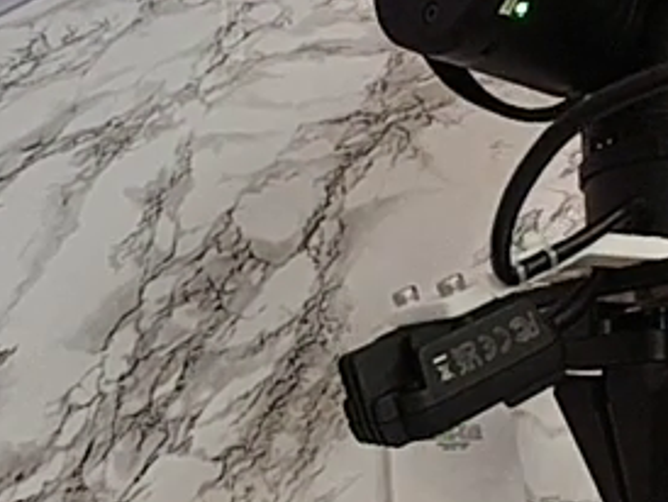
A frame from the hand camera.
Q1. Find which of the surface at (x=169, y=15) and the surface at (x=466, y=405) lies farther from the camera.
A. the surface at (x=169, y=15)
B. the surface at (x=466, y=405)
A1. A.

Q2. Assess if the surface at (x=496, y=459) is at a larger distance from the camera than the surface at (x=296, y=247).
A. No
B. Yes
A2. A.

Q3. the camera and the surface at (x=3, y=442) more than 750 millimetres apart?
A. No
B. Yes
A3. A.

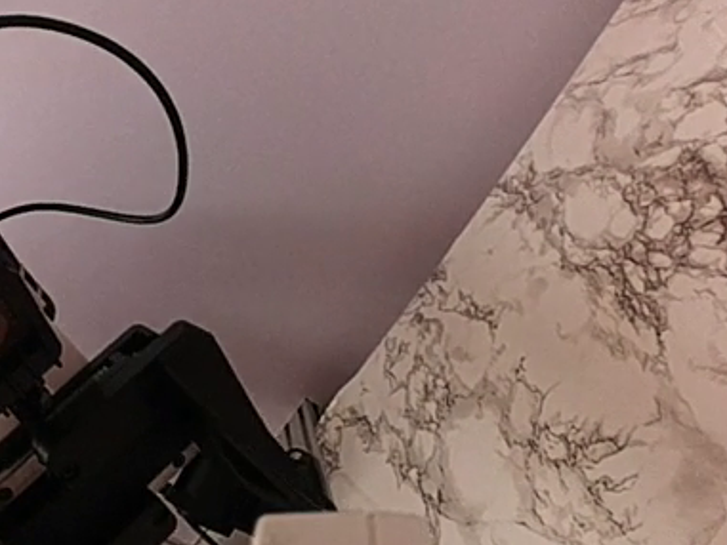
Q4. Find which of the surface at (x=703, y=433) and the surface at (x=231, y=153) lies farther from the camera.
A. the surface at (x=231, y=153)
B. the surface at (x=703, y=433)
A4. A.

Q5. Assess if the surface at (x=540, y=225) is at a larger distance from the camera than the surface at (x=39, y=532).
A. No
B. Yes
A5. B.

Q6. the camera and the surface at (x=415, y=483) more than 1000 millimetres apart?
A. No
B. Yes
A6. A.

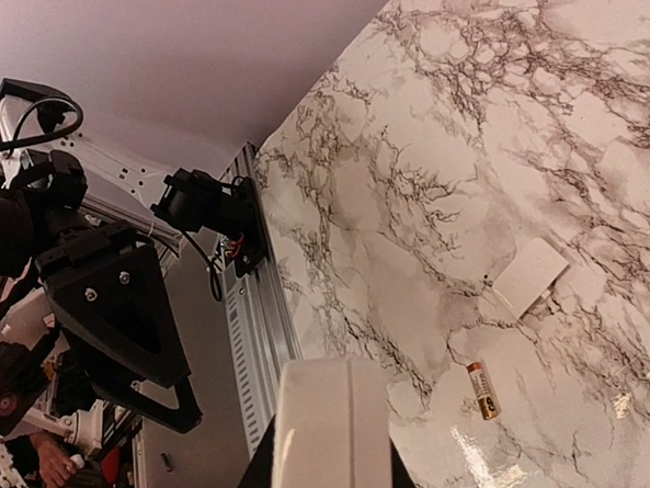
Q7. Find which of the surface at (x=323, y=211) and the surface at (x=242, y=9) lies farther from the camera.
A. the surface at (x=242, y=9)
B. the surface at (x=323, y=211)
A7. A.

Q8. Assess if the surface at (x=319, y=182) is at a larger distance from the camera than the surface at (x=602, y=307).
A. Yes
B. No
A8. A.

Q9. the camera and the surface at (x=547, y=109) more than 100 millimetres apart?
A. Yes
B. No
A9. A.

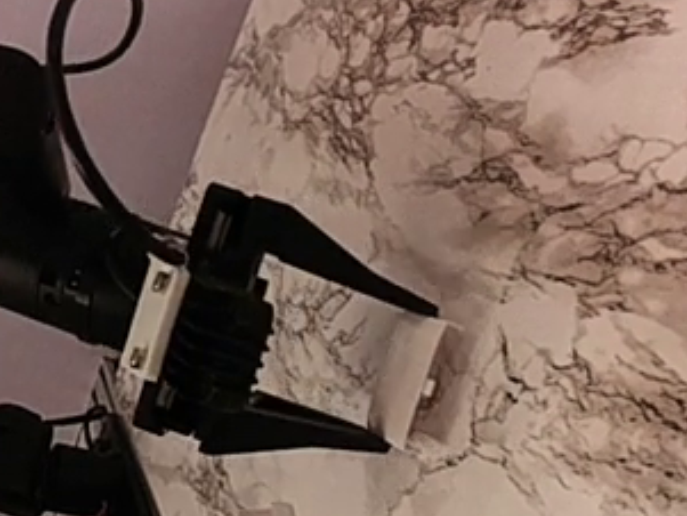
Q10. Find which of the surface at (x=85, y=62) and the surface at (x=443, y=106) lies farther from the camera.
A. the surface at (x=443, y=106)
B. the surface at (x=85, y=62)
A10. B.

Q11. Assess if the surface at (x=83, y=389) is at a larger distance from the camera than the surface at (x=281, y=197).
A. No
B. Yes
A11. B.

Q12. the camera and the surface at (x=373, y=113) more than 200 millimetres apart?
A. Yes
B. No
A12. A.

